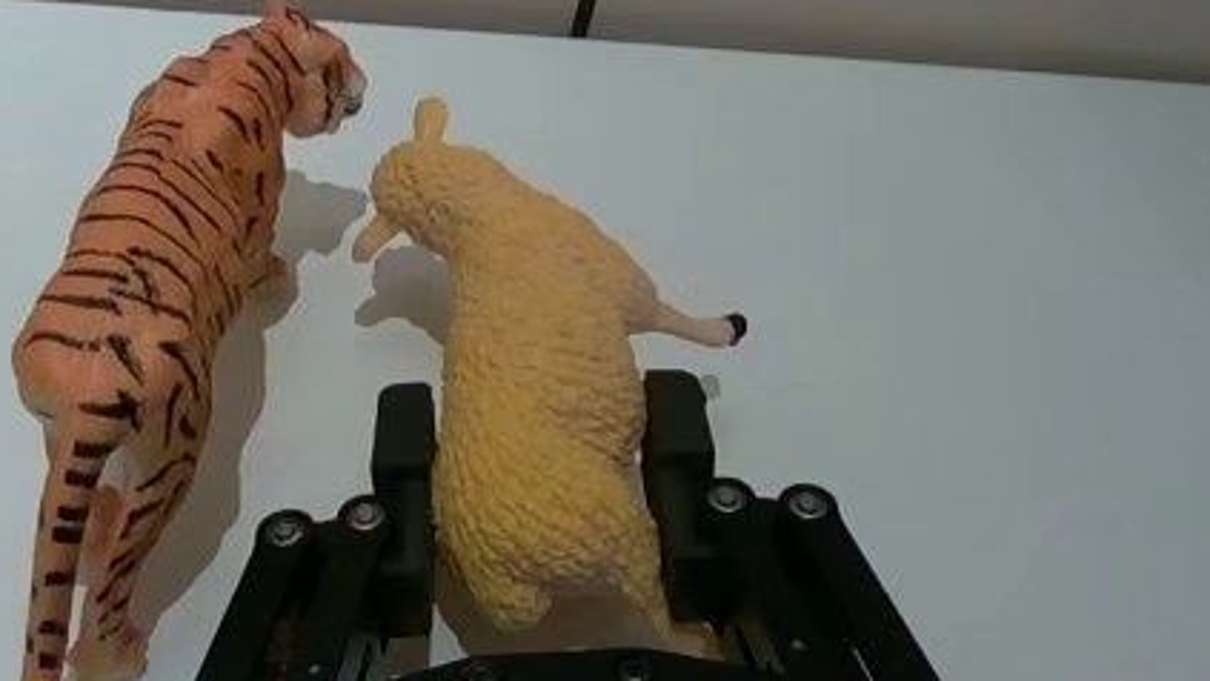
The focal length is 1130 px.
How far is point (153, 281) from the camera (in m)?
0.142
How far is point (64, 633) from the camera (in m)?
0.137
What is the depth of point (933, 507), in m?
0.216
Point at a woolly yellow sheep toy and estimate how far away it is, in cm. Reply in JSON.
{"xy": [516, 321], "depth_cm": 17.1}
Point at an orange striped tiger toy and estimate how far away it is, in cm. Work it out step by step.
Pixel: (155, 310)
Edge pixels: (18, 387), (200, 458)
Apparent size = sqrt((200 - 18)^2 + (458 - 387)^2) = 195 px
Actual size ≈ 2.6 cm
Depth = focal length * actual size / apparent size = 1130 * 2.6 / 195 = 15.1 cm
